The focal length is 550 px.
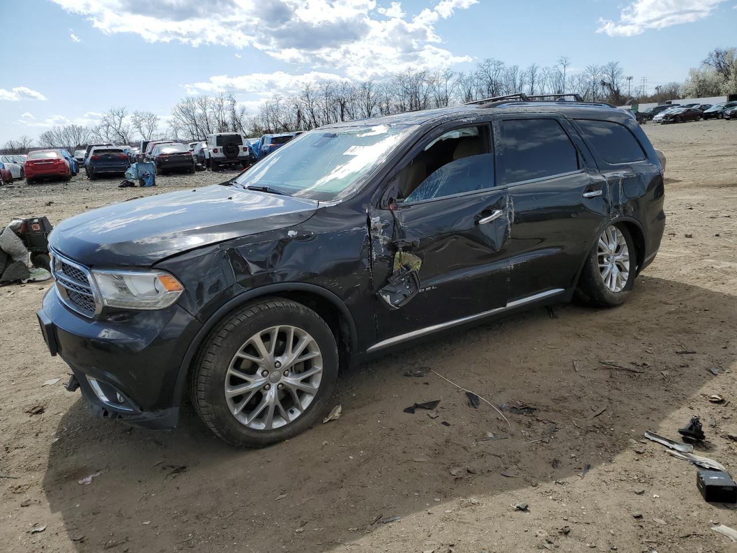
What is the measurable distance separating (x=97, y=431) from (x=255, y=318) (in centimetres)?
143

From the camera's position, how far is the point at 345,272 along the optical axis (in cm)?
323

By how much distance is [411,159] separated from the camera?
3.58 metres

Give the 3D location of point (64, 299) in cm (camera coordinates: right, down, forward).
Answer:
(-173, 13, 313)

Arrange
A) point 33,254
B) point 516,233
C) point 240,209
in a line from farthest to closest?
1. point 33,254
2. point 516,233
3. point 240,209

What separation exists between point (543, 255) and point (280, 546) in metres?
2.84

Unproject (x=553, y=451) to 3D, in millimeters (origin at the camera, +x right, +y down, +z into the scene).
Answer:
(1006, 949, 2988)

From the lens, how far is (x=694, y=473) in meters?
2.75

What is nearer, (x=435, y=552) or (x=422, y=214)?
(x=435, y=552)

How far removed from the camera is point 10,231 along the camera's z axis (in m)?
6.99

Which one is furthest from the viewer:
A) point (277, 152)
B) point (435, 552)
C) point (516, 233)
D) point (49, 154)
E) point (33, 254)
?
point (49, 154)

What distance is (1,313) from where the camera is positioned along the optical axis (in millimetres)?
5754

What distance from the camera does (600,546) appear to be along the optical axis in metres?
2.31

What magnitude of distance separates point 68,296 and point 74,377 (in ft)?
1.49

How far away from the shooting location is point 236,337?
113 inches

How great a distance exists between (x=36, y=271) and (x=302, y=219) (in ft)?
18.4

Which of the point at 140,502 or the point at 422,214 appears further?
the point at 422,214

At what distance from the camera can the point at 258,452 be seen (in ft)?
10.2

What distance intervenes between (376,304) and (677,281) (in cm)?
386

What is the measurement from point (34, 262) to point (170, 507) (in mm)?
5976

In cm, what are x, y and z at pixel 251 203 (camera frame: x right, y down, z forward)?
(-74, -47, 349)

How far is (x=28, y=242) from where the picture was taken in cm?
729

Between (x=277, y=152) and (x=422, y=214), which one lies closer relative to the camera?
(x=422, y=214)
